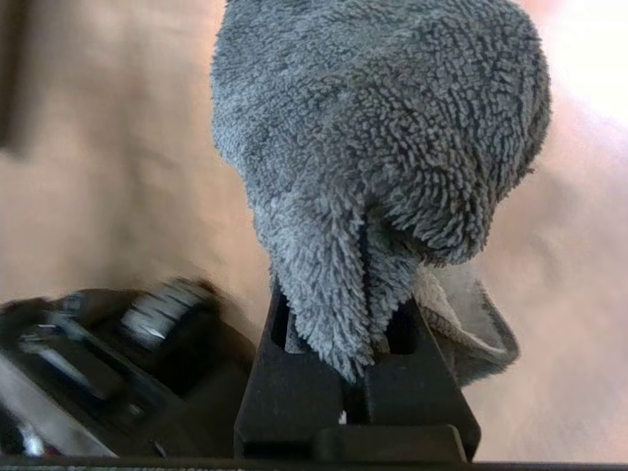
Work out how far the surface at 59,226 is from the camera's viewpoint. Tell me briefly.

Roughly 66.7cm.

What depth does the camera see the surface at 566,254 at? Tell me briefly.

36.7cm or so.

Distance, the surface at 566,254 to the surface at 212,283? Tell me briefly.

Looks like 42.2cm.

